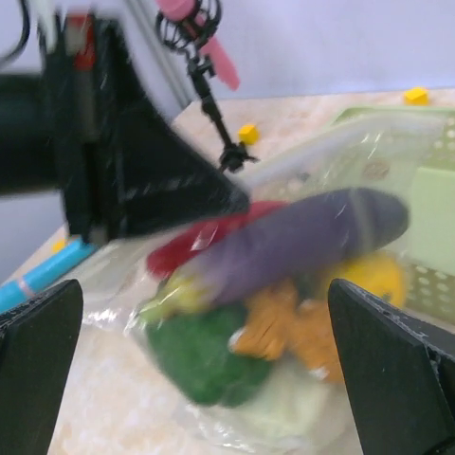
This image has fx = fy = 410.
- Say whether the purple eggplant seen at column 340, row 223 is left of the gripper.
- no
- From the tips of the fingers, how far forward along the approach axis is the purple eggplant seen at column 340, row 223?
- around 8.0 cm
